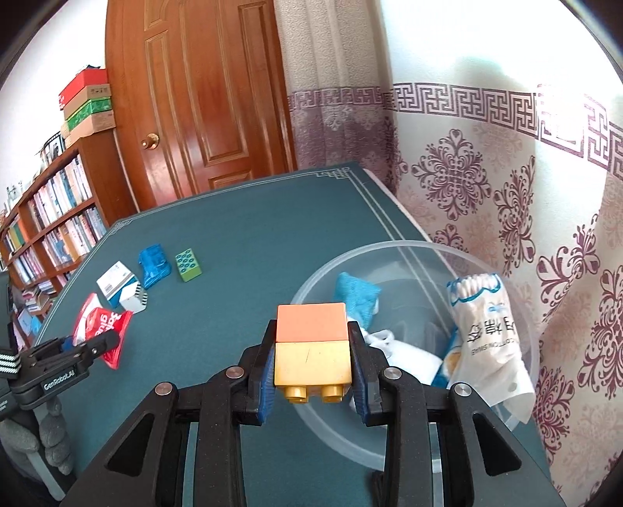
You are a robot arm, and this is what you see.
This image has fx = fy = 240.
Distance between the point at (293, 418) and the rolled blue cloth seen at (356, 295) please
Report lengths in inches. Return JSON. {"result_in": 4}
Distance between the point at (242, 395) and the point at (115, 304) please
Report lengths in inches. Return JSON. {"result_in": 14}
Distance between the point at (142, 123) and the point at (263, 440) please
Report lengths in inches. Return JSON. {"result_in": 45}
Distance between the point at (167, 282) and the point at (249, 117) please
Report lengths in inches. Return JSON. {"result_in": 30}
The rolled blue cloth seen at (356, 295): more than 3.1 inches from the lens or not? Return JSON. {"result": true}
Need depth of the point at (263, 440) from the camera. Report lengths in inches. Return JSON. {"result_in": 6}
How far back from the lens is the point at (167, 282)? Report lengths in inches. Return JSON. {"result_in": 12}
